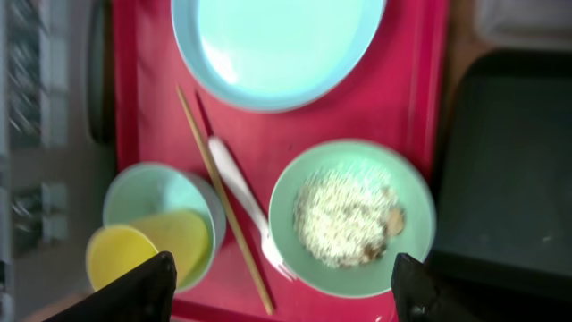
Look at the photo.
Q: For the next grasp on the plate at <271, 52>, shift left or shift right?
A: left
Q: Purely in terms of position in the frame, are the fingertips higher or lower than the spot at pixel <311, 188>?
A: lower
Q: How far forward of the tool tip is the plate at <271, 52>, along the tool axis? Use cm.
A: 20.6
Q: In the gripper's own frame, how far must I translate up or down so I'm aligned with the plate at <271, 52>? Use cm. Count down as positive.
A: -5.1
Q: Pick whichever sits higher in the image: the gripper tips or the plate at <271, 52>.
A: the plate at <271, 52>
